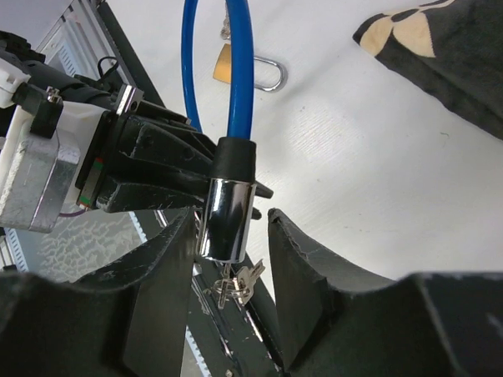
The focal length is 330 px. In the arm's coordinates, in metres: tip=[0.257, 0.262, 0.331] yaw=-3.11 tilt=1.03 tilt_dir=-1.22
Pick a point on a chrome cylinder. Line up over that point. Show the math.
Chrome cylinder: pixel (228, 210)
Where the gripper would land: (242, 213)
Offset right in the picture ≈ -0.002 m
Offset up in the picture ≈ 0.001 m
Picture right, in the arm's axes = (cos(yaw), sin(yaw)) = (cos(-3.11), sin(-3.11)) = (-1.000, -0.032)
Picture up, in the arm's axes = (-sin(yaw), cos(yaw)) = (0.032, -1.000)
Move = offset right × picture right + offset up × picture up = -0.002 × (-1.000, -0.032) + 0.001 × (0.032, -1.000) = (0.002, -0.001) m
New position = tip + move = (0.257, 0.262) + (0.002, -0.001) = (0.259, 0.261) m
Length of the move = √(0.002² + (-0.001)²) = 0.002 m
Lined up already (within 0.02 m)? 0.002 < 0.02, so yes
